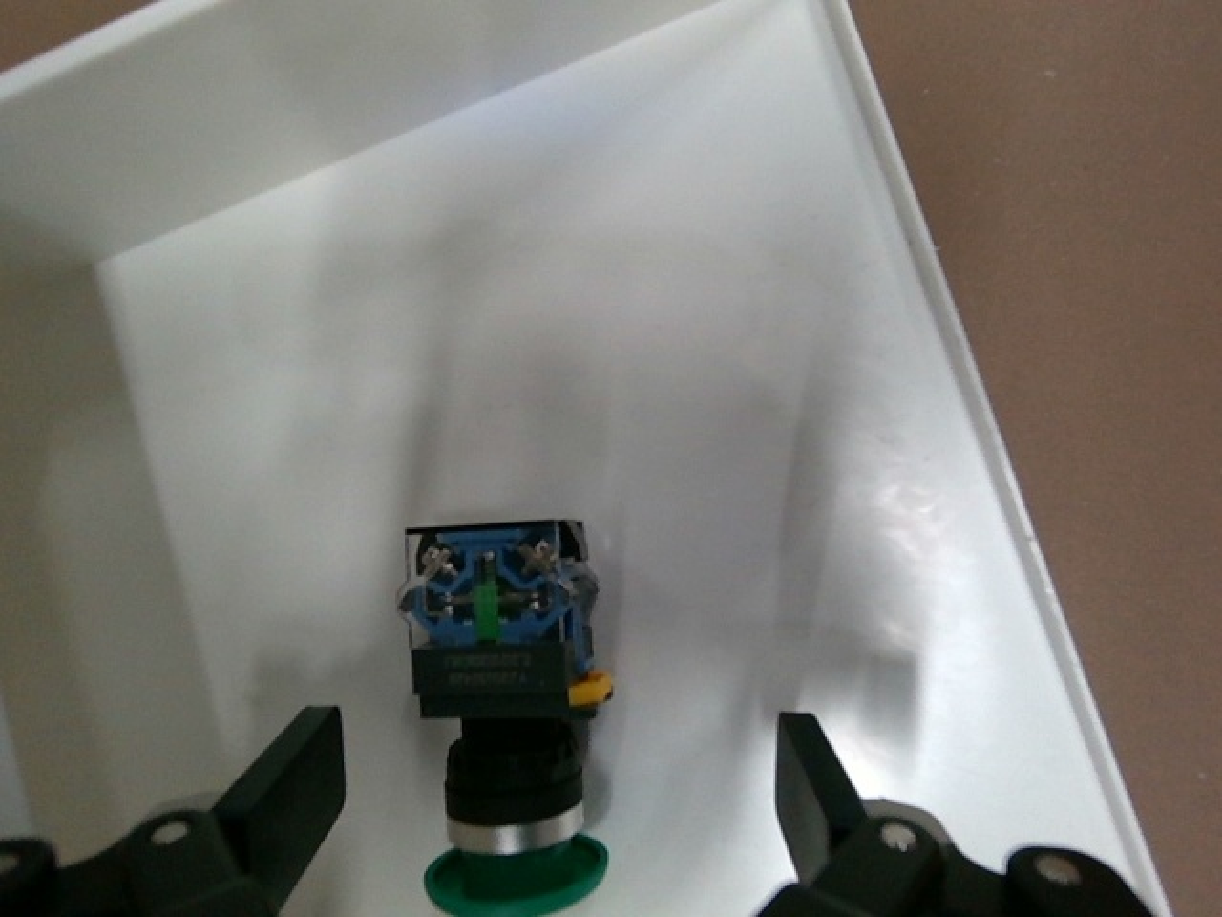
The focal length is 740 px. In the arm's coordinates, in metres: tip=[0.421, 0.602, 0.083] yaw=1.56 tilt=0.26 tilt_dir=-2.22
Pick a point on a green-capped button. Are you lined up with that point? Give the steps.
Green-capped button: at (499, 734)
Going straight down, the gripper lands at: (567, 730)
Offset right in the picture ~ -0.010 m
Offset up in the picture ~ 0.004 m
Picture right, in the arm's axes = (cos(yaw), sin(yaw)) = (cos(1.56), sin(1.56)) = (0.011, 1.000)
Picture up, in the arm's axes = (-sin(yaw), cos(yaw)) = (-1.000, 0.011)
Move = offset right * picture right + offset up * picture up = -0.010 * (0.011, 1.000) + 0.004 * (-1.000, 0.011) = (-0.004, -0.010) m
New position = tip + move = (0.421, 0.602) + (-0.004, -0.010) = (0.417, 0.592) m
Distance to move = sqrt((-0.004)**2 + (-0.010)**2) = 0.011 m
Lined up (within 0.02 m)? 0.011 < 0.02, so yes
